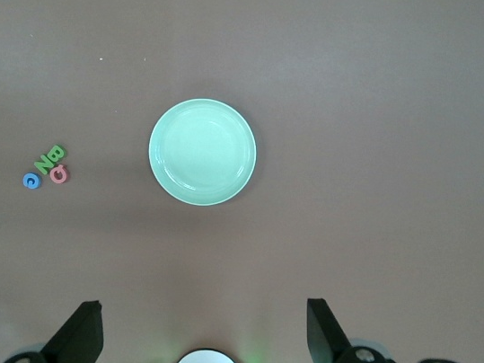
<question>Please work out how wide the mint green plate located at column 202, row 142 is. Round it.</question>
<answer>About 20 cm</answer>
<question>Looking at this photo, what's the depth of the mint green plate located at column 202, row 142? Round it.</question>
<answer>About 66 cm</answer>
